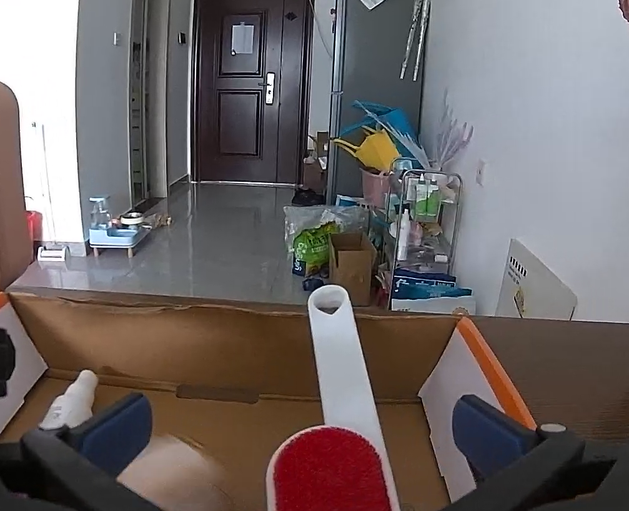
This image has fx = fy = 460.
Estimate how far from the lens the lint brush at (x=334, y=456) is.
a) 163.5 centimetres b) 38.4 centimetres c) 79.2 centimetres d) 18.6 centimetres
d
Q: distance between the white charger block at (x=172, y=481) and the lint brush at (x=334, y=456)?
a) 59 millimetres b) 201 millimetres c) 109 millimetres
c
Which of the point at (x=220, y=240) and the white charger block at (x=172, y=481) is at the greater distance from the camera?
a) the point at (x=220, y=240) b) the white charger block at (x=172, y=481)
a
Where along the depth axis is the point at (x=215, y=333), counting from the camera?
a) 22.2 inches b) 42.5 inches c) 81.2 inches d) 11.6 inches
d
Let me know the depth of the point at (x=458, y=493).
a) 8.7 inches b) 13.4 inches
a
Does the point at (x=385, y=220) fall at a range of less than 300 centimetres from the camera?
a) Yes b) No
a
